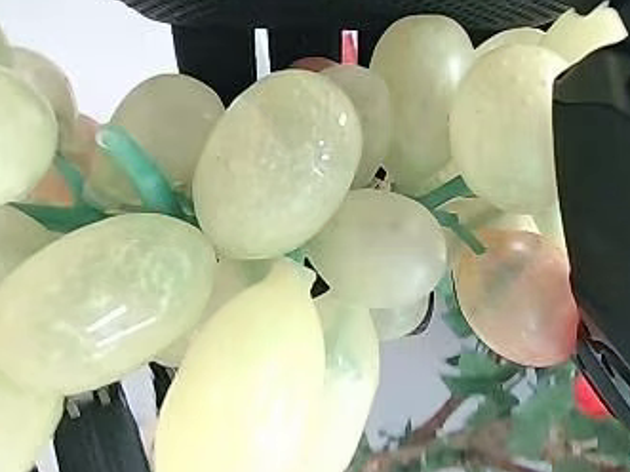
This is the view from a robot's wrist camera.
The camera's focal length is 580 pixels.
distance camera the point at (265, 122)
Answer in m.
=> About 0.081 m
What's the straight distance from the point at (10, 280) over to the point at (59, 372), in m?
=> About 0.013 m
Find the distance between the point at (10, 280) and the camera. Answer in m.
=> About 0.076 m
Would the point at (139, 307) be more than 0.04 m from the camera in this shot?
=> Yes
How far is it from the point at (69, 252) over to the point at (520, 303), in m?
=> About 0.066 m
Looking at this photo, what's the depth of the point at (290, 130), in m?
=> About 0.080 m
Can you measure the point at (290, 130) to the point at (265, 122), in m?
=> About 0.004 m
